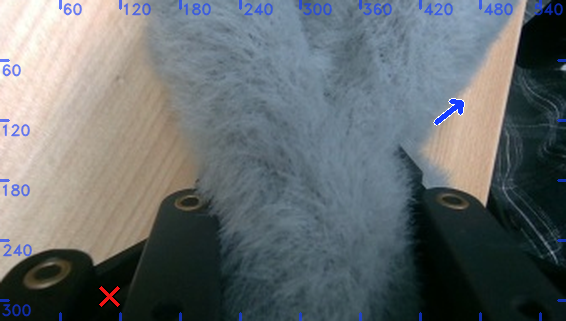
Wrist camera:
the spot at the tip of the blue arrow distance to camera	170 millimeters
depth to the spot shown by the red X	69 millimeters
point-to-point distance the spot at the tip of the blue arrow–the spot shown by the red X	163 millimeters
